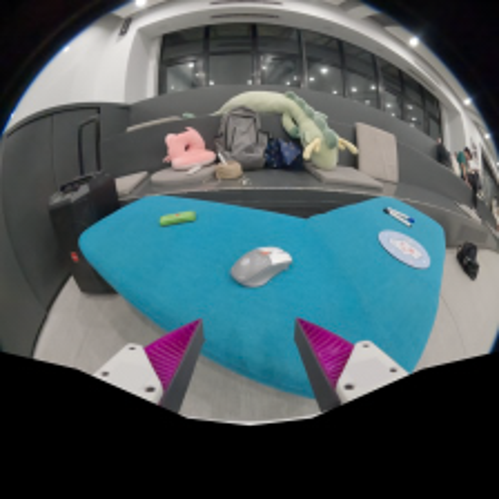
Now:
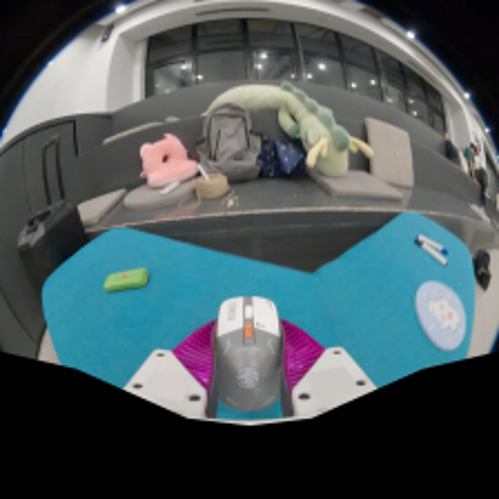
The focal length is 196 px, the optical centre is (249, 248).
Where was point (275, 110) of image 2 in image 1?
[279, 113]
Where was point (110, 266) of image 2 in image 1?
[157, 214]
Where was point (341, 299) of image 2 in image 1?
[325, 228]
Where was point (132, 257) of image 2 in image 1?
[176, 209]
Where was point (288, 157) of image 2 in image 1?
[289, 152]
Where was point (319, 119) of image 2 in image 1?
[315, 123]
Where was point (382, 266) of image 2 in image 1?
[354, 218]
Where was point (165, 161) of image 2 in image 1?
[187, 150]
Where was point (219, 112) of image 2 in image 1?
[235, 112]
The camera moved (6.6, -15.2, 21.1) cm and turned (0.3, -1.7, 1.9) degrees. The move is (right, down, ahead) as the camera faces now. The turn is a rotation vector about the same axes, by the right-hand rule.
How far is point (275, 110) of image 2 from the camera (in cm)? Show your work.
Same point in image 1: (279, 113)
Lens distortion: too large to triangulate
Depth ~ 90.9 cm
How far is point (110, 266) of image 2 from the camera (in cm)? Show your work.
Same point in image 1: (157, 214)
Lens distortion: too large to triangulate
Depth ~ 41.9 cm
